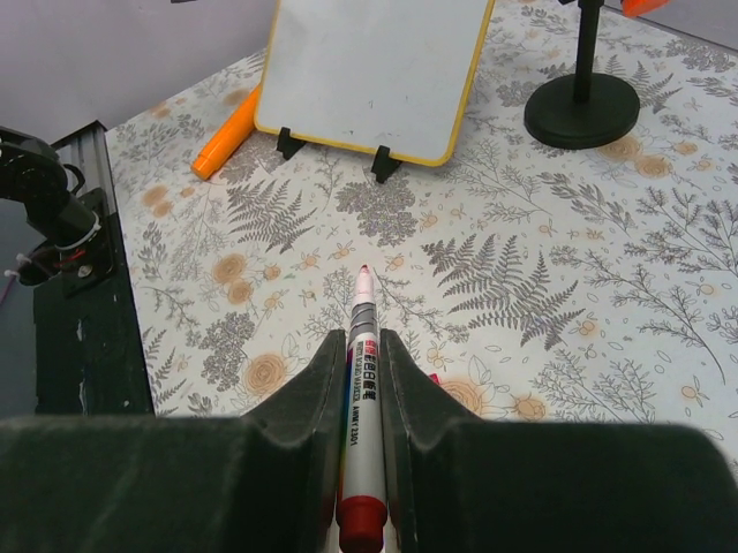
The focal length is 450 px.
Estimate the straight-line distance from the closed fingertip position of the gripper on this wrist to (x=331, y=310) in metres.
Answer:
0.285

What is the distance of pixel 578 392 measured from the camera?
1.083 feet

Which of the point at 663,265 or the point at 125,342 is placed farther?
the point at 125,342

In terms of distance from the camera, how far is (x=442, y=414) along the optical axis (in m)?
0.082

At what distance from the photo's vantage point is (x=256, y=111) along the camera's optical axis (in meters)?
0.610

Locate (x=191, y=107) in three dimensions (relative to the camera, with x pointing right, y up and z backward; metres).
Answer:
(-0.294, 0.288, -0.745)

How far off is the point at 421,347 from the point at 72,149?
746 millimetres

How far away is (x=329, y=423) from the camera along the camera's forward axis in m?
0.078

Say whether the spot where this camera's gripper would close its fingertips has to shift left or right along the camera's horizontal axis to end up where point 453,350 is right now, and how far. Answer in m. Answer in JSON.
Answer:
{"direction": "right", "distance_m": 0.071}

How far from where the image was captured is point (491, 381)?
35.2 cm

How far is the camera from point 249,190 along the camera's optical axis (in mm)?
572

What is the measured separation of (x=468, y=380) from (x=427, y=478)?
12.70 inches

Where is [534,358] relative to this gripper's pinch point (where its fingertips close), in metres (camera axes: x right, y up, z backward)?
(0.130, -0.041, -0.203)

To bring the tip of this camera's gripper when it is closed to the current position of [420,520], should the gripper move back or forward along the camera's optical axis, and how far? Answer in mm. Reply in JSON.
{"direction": "back", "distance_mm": 92}

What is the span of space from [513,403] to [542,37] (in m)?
0.505

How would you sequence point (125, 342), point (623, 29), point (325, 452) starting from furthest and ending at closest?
point (623, 29) > point (125, 342) > point (325, 452)

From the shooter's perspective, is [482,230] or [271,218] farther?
[271,218]

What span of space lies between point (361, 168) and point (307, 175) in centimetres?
7.0

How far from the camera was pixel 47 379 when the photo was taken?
0.479m

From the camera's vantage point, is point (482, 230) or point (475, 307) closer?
point (475, 307)

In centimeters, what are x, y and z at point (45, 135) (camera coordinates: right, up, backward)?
(-56.2, 25.4, -77.7)

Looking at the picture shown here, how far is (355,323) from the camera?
0.512ft

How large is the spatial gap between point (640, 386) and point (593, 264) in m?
0.111

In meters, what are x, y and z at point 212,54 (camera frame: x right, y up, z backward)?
(-0.281, 0.408, -0.807)

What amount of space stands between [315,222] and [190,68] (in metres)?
0.507

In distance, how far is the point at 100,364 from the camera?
1.557 ft

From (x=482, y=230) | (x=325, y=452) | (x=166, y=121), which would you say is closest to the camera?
(x=325, y=452)
